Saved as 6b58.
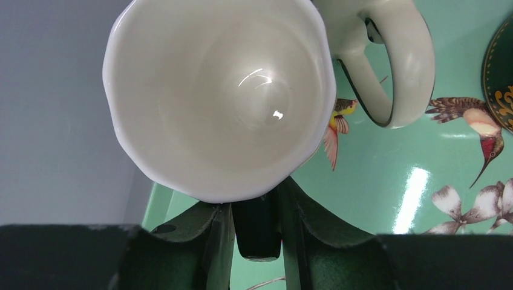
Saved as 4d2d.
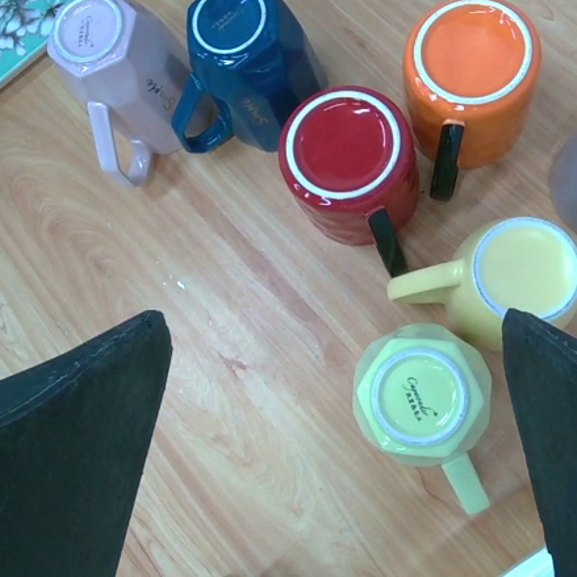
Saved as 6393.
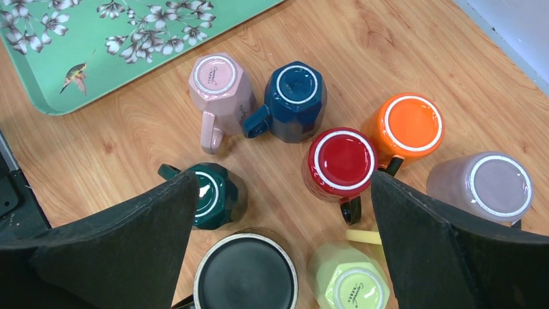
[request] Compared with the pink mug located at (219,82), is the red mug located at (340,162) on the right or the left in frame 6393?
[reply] right
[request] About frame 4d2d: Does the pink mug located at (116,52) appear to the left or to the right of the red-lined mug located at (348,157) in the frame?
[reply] left
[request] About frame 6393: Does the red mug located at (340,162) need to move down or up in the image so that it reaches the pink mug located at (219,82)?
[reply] up
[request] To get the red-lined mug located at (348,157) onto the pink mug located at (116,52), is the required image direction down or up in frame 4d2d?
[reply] up
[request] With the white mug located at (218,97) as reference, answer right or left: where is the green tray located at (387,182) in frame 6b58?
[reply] right
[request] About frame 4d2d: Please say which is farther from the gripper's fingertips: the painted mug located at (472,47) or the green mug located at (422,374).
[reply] painted mug
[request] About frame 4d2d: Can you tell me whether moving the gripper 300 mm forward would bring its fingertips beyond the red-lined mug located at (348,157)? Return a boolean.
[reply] True
